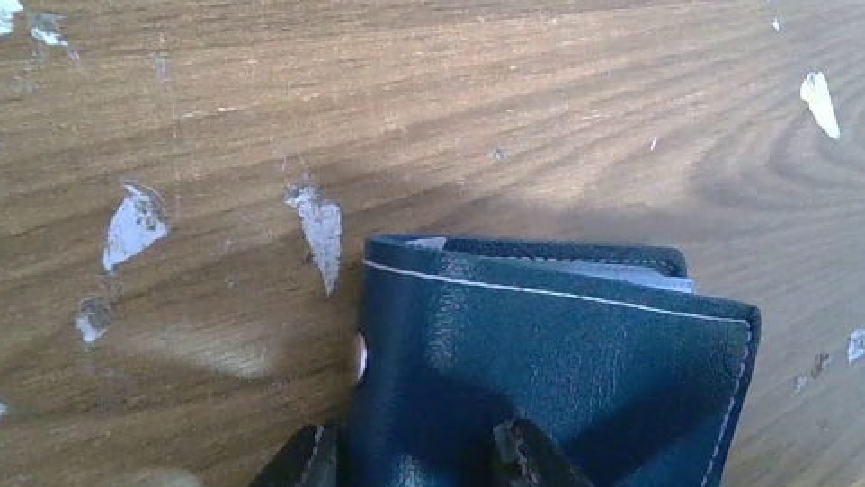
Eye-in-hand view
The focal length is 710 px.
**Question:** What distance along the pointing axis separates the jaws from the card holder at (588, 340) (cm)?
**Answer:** Roughly 1.2 cm.

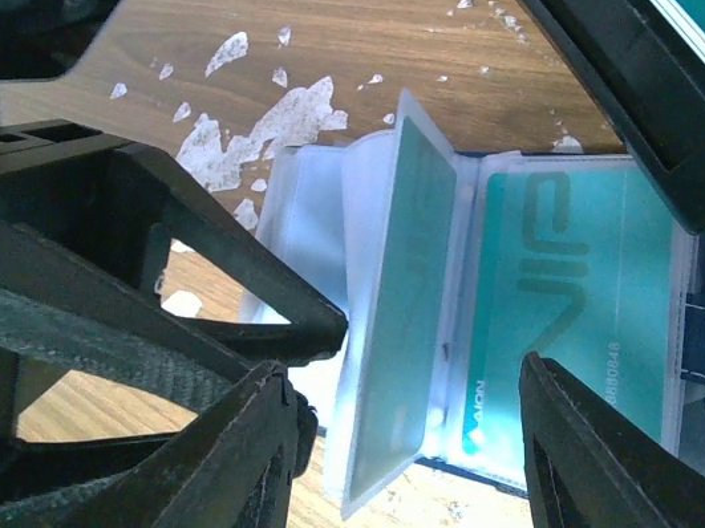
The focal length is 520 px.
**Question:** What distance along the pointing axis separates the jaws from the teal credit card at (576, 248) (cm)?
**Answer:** Roughly 5.5 cm.

